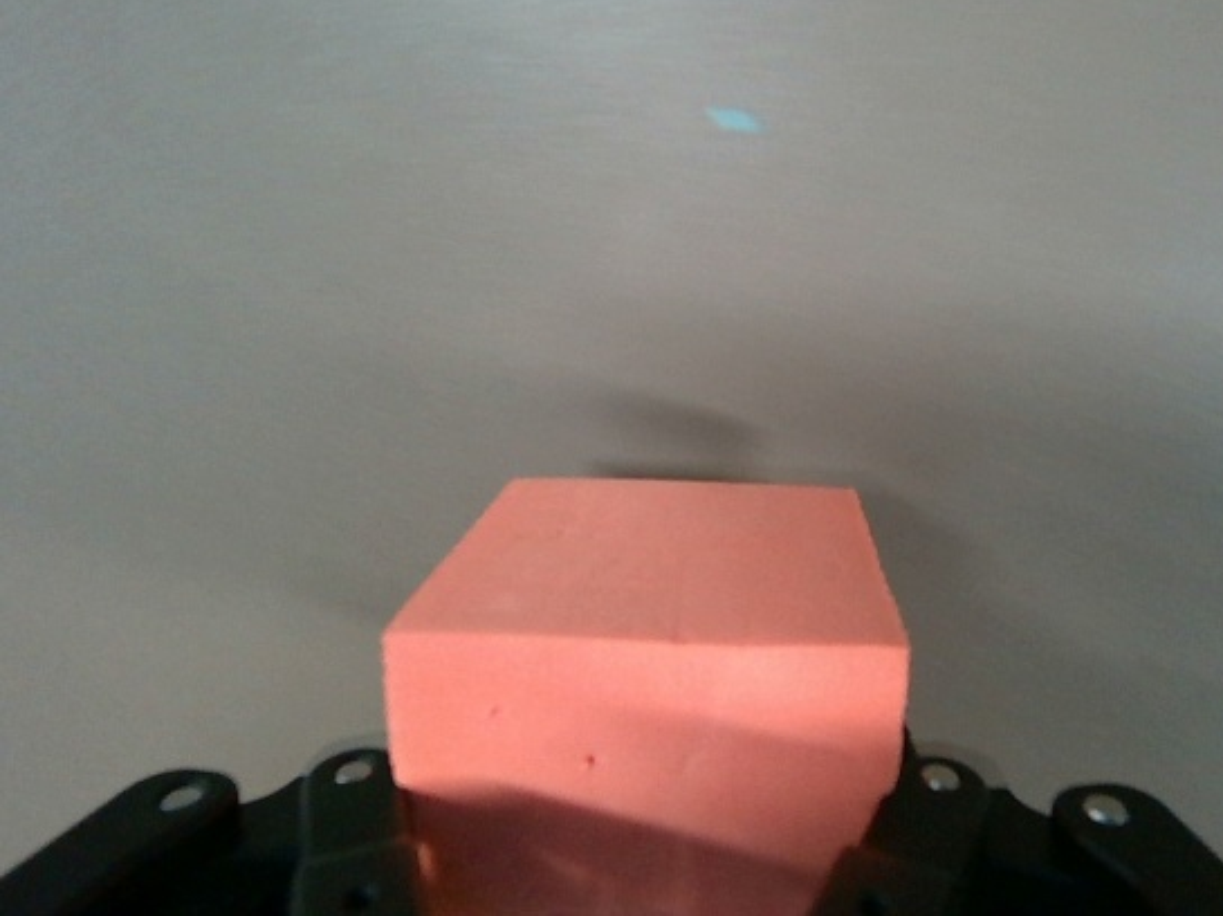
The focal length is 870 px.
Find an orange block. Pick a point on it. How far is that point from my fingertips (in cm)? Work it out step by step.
Where the fingertips would meet: pixel (670, 715), depth ~ 16.4 cm
Orange block: pixel (645, 679), depth ~ 10.3 cm
Forward = object depth - fingertip depth = 10.3 - 16.4 = -6.1 cm
Right of the fingertips ~ 0.1 cm
Down from the fingertips ~ -2.8 cm
Distance = sqrt(forward**2 + right**2 + down**2) = sqrt((-6.1)**2 + 0.1**2 + (-2.8)**2) = 6.7 cm
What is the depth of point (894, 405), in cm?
18.6
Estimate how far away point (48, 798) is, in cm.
23.5
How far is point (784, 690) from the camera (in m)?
0.103
